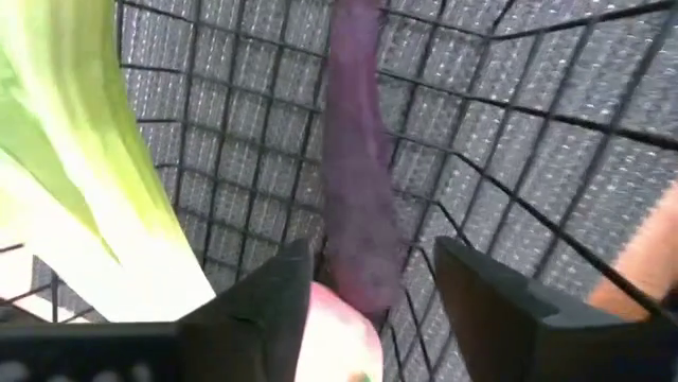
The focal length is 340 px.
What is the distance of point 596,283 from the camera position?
0.185 meters

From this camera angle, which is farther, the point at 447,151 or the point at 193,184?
the point at 193,184

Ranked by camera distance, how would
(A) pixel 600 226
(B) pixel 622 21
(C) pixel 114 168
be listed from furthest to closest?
(A) pixel 600 226 > (B) pixel 622 21 > (C) pixel 114 168

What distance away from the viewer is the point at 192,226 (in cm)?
22.9

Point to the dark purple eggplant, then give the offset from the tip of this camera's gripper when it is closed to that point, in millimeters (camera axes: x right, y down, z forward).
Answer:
(355, 159), offset (-5, -36, 83)

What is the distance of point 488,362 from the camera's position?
0.074 metres

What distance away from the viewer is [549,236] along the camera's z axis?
184mm

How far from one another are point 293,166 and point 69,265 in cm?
11.3

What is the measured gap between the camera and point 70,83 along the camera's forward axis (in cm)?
7.9

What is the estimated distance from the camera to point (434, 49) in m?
0.169

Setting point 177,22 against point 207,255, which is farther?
point 207,255

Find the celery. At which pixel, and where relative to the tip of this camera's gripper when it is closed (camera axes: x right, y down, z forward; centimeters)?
(95,169), offset (-8.6, -2.5, -0.7)

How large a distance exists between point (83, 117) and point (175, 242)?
6.4cm

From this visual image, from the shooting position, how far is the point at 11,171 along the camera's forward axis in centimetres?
10.2

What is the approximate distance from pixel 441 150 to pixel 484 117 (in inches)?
1.05

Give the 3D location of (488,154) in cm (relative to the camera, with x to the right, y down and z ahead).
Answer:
(7.4, -1.9, 17.8)

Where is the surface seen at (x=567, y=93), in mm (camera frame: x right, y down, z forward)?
(106, -46, 162)

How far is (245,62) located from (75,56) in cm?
12.2

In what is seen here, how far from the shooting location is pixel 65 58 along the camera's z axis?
0.247 feet
